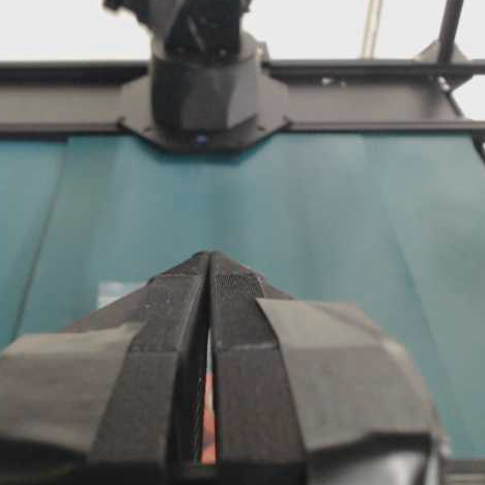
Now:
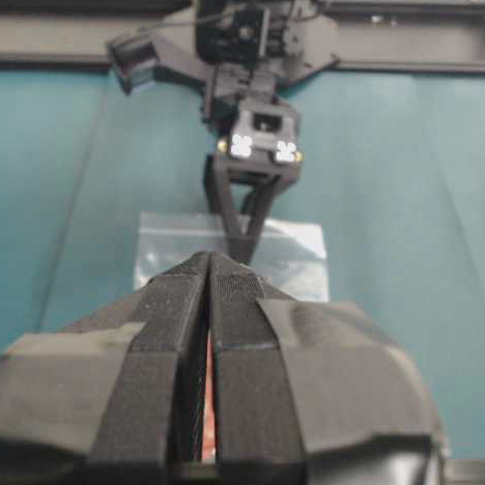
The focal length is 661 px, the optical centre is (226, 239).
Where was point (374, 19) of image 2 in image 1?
[325, 81]
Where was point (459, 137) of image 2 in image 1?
[408, 193]
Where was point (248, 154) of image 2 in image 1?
moved
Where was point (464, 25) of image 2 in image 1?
[410, 85]
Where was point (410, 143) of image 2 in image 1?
[362, 200]
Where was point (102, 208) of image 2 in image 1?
[60, 275]
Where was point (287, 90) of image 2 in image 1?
[242, 153]
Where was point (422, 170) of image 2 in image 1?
[373, 226]
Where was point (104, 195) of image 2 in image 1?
[62, 262]
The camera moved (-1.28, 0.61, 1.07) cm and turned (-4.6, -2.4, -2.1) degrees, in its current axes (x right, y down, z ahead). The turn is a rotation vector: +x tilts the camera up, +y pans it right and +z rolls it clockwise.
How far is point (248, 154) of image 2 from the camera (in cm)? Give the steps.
Same point in image 1: it moved, so can't triangulate
Estimated depth: about 44.2 cm
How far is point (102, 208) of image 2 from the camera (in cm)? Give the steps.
Same point in image 1: (60, 275)
Lens distortion: small
Corrected for the turn = (60, 275) rotated by (4.6, 2.4, 2.1) degrees = (89, 216)
Disparity in x = 89 - 102 = -13 px
Pixels from centre = 89 - 226 = -137 px
Depth = (focal length * move right - pixels from centre * move ahead) / disparity = (661 * (-1.28) - (-137) * 1.07) / (-13) = (-846.08 - (-146.59)) / (-13) = -699.49 / (-13) = 53.8 cm
